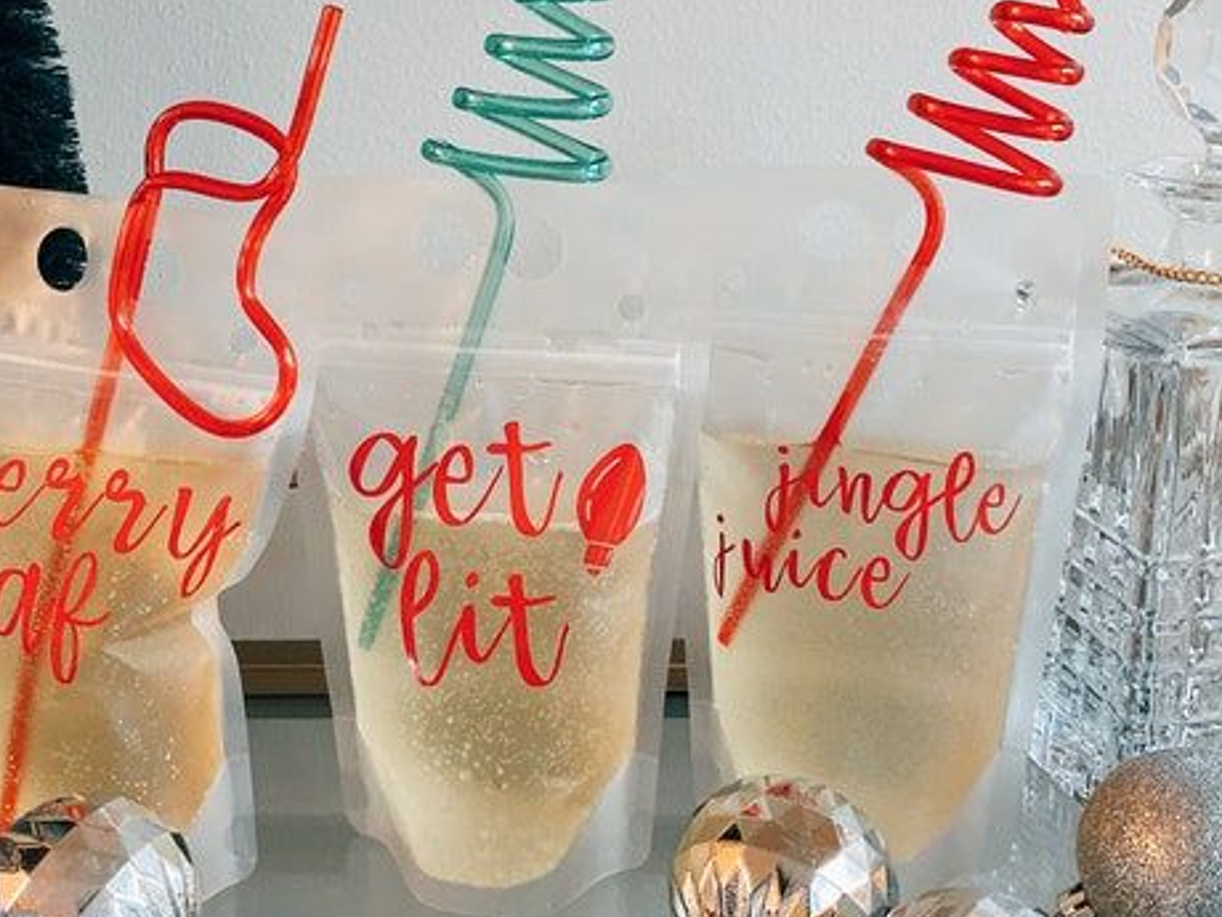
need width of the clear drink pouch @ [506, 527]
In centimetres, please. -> 11.1
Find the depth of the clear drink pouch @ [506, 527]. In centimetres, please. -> 82.9
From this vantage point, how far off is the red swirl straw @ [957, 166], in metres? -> 0.819
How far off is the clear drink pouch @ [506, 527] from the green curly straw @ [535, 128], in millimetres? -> 122
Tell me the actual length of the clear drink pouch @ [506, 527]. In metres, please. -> 0.226
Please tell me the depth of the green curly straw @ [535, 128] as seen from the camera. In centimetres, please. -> 83.1
